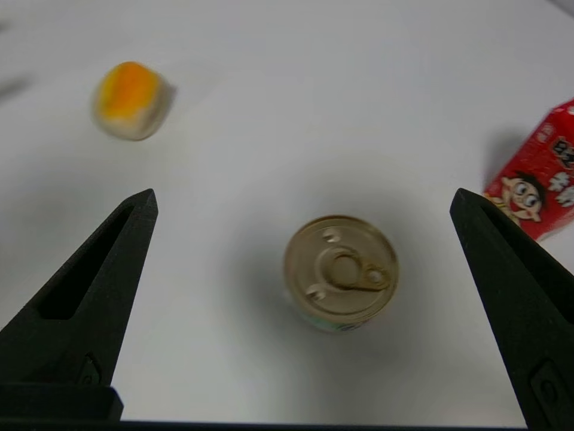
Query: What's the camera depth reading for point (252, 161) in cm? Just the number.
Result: 30.5
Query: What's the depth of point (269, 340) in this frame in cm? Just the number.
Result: 23.9
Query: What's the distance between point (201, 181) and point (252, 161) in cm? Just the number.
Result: 4.2
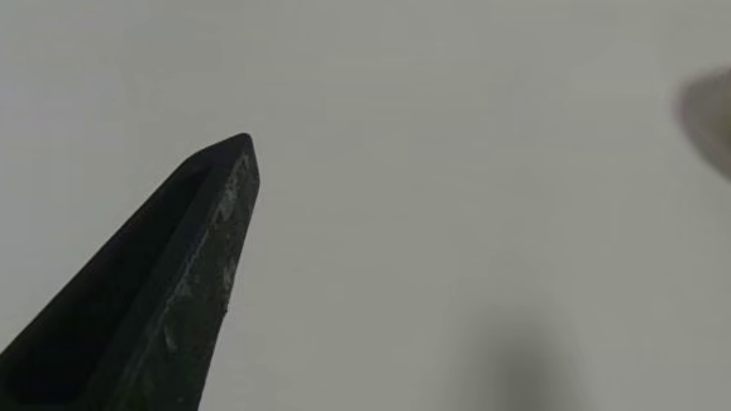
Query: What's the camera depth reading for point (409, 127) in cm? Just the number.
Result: 25.5
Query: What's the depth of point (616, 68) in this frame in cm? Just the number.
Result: 27.1
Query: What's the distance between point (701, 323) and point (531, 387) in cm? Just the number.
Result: 4.9
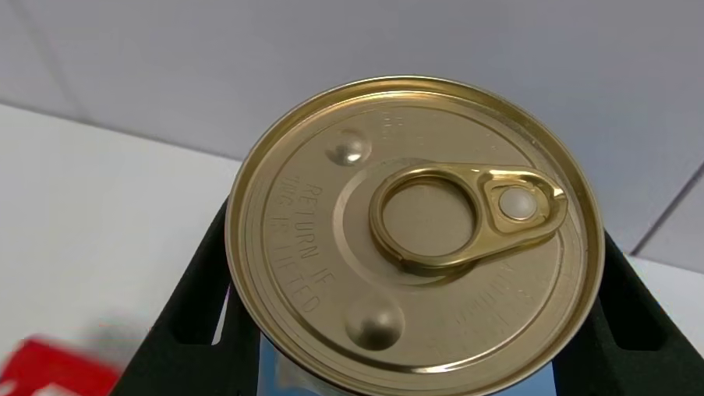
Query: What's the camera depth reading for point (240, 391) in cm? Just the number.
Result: 8.1
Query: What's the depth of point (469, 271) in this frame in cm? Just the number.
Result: 8.4
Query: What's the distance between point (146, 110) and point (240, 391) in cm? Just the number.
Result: 32.8
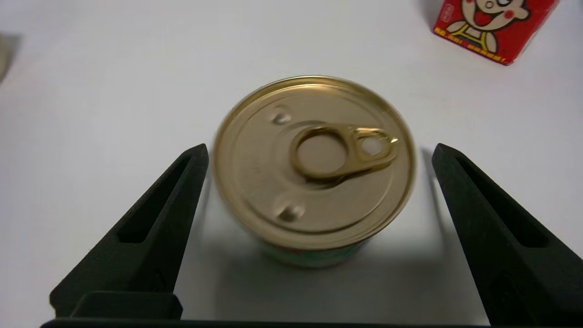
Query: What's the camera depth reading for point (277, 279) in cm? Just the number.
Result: 11.1
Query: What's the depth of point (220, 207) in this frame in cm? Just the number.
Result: 12.7
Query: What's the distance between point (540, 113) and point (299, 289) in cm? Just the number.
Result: 14.5
